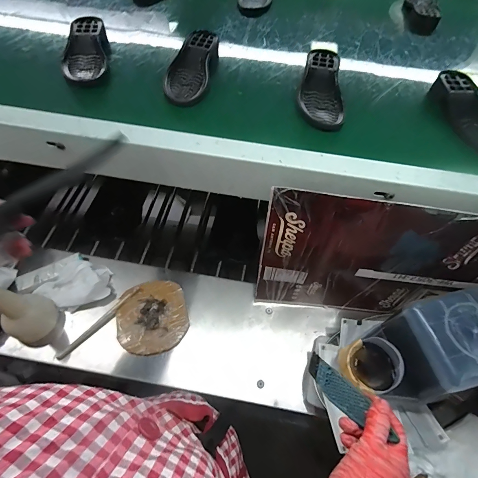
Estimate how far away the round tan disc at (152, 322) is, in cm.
62.6
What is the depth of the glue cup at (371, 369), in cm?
52.1
